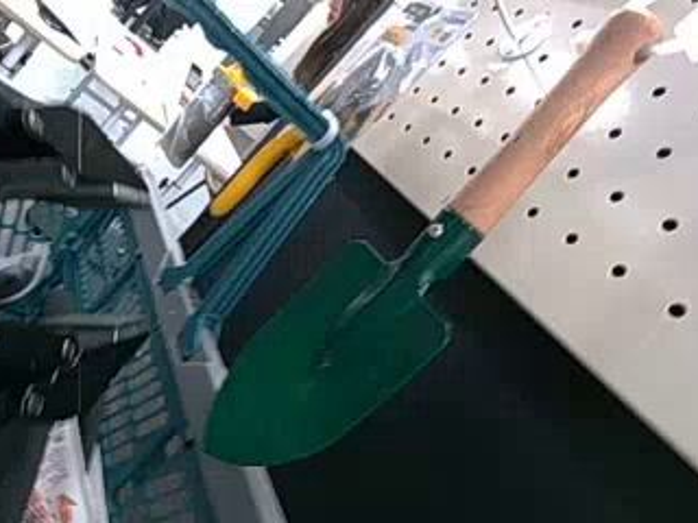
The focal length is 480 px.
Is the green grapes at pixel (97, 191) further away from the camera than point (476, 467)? not in the image
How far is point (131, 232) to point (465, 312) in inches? 8.1 inches
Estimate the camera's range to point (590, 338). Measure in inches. 8.3 inches
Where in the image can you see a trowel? (334, 360)
